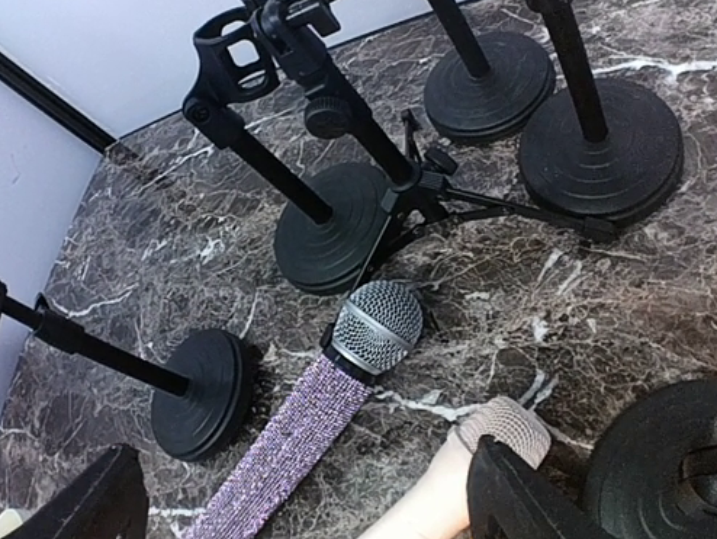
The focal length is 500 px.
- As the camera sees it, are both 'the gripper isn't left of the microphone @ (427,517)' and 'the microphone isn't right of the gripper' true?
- No
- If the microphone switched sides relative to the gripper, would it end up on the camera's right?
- No
